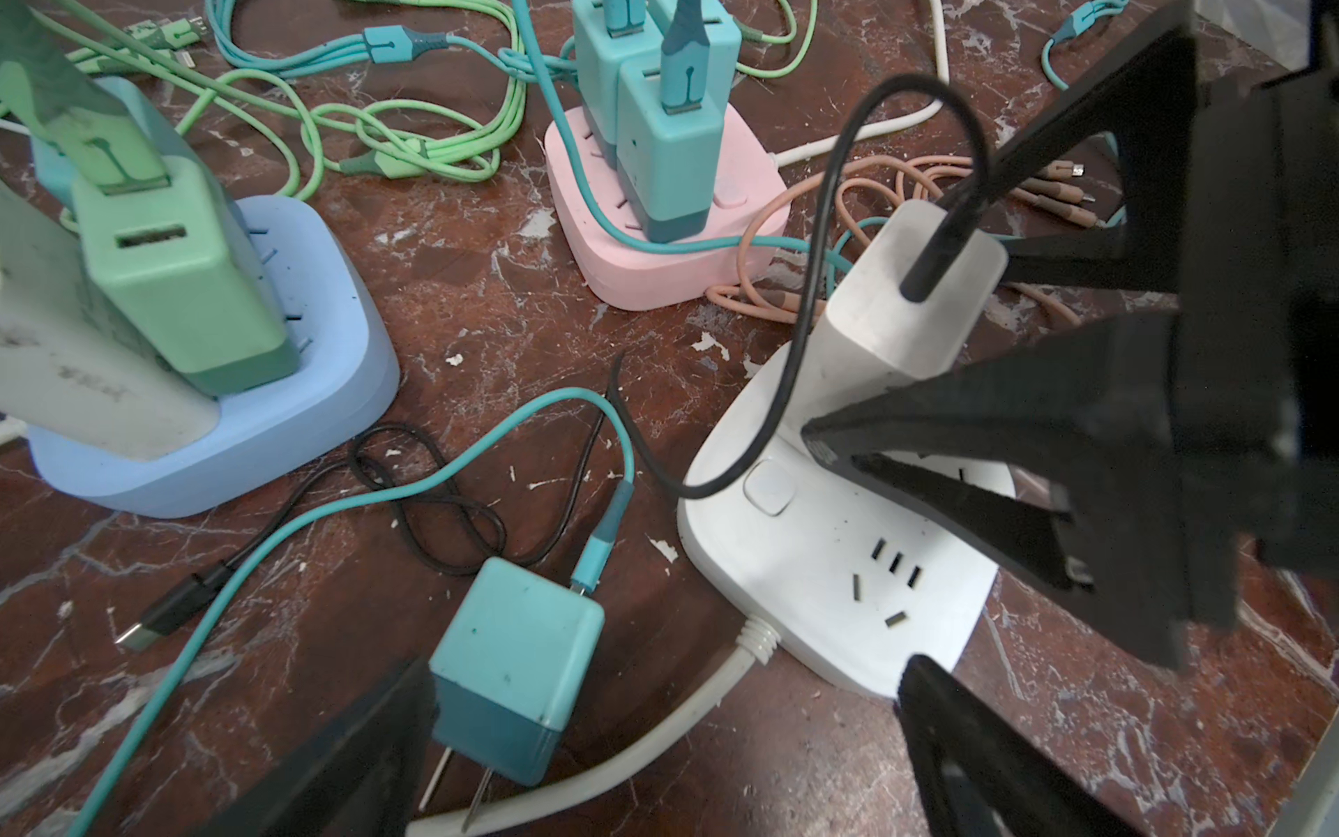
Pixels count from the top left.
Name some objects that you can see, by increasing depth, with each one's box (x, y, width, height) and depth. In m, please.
1. green charger: [72, 156, 228, 239]; 0.110 m
2. teal charger: [430, 557, 174, 229]; 0.130 m
3. white power strip: [678, 348, 335, 350]; 0.144 m
4. black cable: [116, 412, 488, 239]; 0.147 m
5. teal charger: [616, 52, 108, 191]; 0.159 m
6. teal charger: [573, 0, 90, 167]; 0.167 m
7. teal charger: [648, 0, 94, 114]; 0.177 m
8. pink power strip: [544, 106, 245, 204]; 0.192 m
9. green cable: [38, 0, 487, 182]; 0.235 m

